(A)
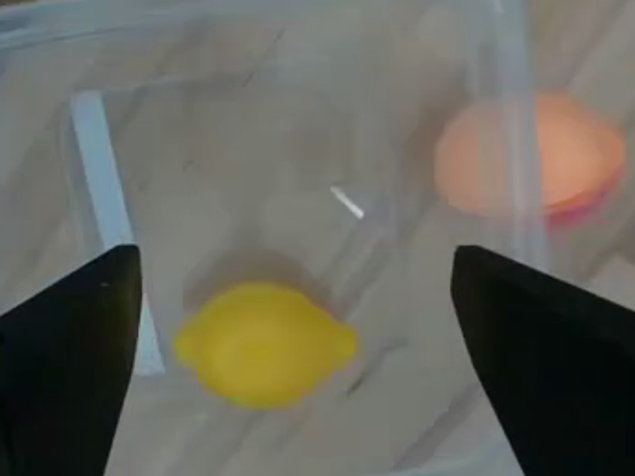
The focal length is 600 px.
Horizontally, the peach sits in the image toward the right.
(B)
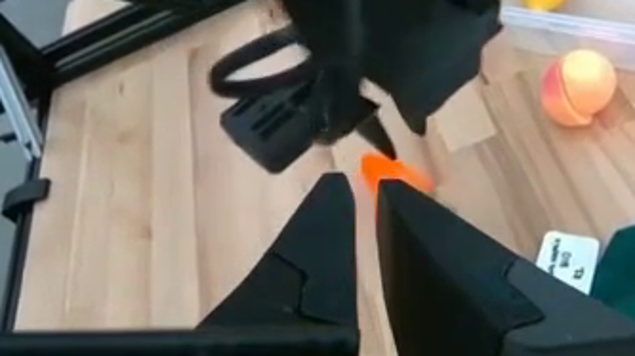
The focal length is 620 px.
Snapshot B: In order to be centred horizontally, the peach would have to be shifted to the left.
